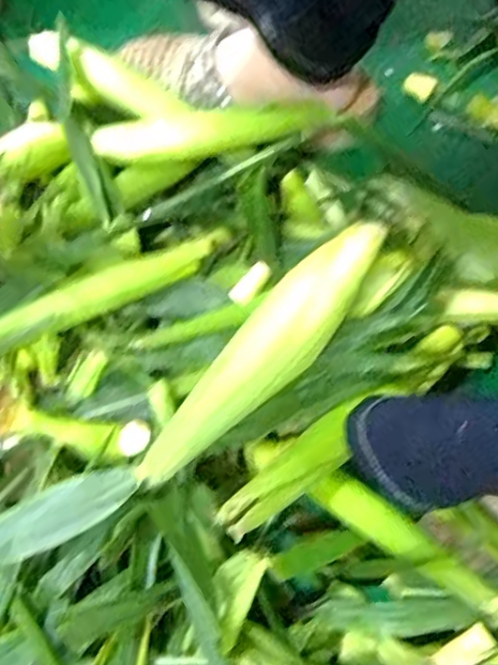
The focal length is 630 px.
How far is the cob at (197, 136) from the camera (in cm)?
49.6
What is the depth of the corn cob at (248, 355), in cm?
40.9
